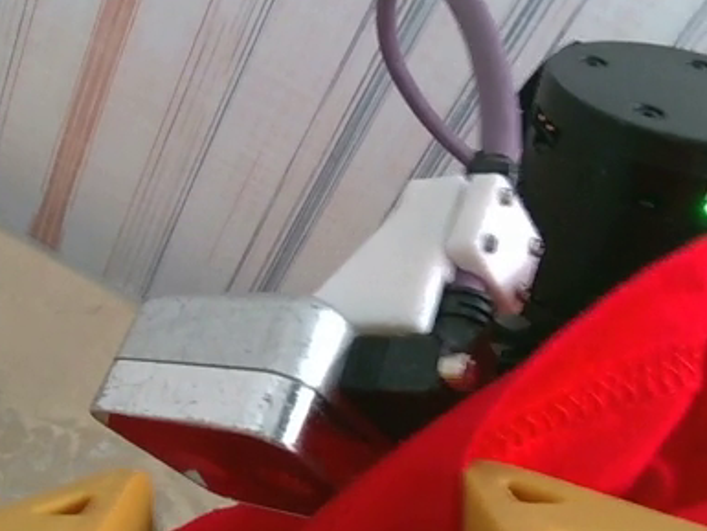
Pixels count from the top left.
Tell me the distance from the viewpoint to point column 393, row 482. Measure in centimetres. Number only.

9.0

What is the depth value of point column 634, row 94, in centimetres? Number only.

15.7

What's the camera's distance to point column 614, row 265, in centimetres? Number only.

16.3

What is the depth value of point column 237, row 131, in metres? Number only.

0.625

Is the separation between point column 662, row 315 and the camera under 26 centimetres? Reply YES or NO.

YES

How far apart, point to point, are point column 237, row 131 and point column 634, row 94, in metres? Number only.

0.503

